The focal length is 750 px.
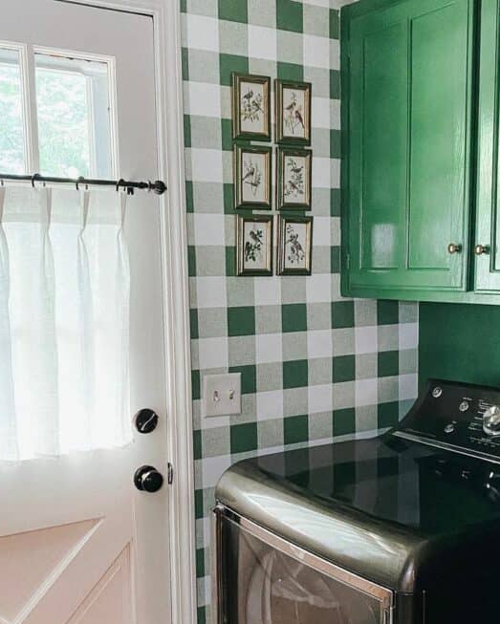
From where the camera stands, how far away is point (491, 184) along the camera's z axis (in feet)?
5.75

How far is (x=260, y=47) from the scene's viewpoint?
2.11 metres

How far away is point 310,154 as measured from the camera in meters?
2.19

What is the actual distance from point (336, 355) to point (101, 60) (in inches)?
40.9

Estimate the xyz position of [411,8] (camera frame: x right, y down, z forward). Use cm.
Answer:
(41, -77, 196)

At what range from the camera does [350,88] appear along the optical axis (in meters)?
2.20

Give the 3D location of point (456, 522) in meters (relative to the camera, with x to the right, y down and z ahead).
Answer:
(0.40, 0.40, 1.41)

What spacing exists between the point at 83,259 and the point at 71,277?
2.1 inches

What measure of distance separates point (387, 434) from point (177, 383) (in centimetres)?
65

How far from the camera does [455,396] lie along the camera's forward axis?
6.92ft

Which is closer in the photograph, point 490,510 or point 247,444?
point 490,510

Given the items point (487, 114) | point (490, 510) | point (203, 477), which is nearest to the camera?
point (490, 510)

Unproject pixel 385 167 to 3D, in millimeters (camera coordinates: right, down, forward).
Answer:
(370, -391, 2073)

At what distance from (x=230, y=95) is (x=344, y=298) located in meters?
0.67

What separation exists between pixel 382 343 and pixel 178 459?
0.77 m

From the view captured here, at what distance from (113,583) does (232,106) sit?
1.31m

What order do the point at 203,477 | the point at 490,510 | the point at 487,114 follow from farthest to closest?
the point at 203,477, the point at 487,114, the point at 490,510

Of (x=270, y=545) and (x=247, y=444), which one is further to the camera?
(x=247, y=444)

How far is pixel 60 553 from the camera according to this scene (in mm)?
1905

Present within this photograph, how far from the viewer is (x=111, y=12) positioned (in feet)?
6.28

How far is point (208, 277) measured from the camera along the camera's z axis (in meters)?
2.06

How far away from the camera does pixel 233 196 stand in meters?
2.09

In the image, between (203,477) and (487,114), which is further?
(203,477)
